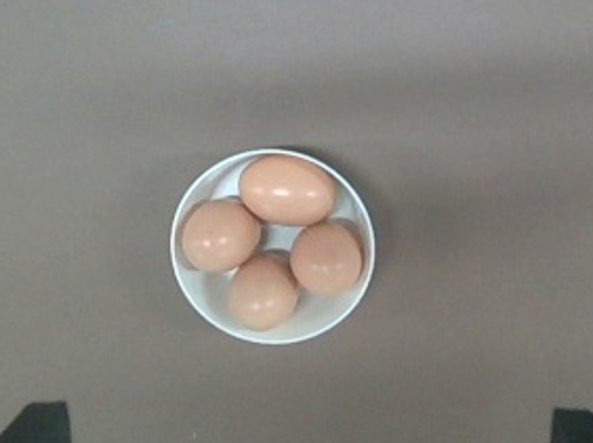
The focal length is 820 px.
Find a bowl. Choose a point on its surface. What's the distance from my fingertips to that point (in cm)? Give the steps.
Where the fingertips would meet: at (319, 427), depth ≈ 16.4 cm
Bowl: at (318, 315), depth ≈ 48.5 cm
Ahead = object depth − fingertip depth = 48.5 − 16.4 = 32.1 cm
Right of the fingertips ≈ -2.2 cm
Down from the fingertips ≈ 5.0 cm
Total distance = √(ahead² + right² + down²) = √(32.1² + (-2.2)² + 5.0²) = 32.6 cm
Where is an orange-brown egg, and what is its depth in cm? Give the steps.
Position in the image: (329, 259)
Opposite edges: (291, 259), (362, 259)
Apparent span = 362 − 291 = 71 px
Real span ≈ 4.2 cm
Depth = focal length × real span ÷ apparent span = 820 × 4.2 ÷ 71 = 48.5 cm
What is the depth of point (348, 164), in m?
0.510
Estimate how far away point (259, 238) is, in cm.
48.8
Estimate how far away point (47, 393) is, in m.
0.541
